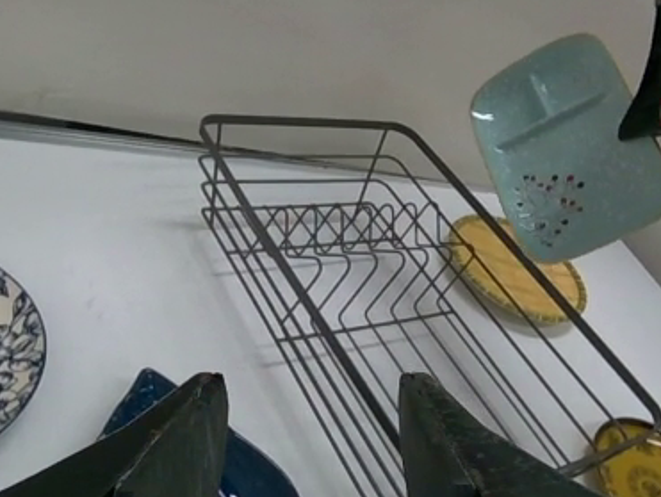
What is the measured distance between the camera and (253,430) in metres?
0.52

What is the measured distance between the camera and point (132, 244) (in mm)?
628

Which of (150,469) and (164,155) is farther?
(164,155)

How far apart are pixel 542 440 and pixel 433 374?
0.378 feet

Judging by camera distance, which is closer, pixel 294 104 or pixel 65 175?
pixel 65 175

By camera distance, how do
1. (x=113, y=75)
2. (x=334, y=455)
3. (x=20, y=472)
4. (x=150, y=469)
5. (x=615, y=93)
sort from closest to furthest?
(x=150, y=469), (x=20, y=472), (x=334, y=455), (x=615, y=93), (x=113, y=75)

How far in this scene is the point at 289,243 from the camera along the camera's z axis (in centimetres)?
71.6

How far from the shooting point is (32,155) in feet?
2.20

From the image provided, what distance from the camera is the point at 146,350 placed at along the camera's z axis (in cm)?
54.3

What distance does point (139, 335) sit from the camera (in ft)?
1.81

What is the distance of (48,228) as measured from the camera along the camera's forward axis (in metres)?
0.60

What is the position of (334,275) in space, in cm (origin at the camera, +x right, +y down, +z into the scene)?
(0.3, 2.8, 70.0)

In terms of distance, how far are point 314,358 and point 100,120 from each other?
1.199ft

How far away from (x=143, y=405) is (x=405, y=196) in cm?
48.7

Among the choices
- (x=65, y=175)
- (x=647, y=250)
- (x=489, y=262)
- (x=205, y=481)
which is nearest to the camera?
(x=205, y=481)

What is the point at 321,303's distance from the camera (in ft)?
2.12

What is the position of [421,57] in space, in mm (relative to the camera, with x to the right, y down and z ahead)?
(106, -221, 832)

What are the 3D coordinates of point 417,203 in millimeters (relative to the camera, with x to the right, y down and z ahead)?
(107, -53, 862)

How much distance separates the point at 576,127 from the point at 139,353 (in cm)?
40.8

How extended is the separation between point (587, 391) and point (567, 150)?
0.831 ft

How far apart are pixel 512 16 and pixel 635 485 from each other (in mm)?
538

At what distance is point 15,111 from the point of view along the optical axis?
71.1 cm

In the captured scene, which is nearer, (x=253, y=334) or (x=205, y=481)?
(x=205, y=481)
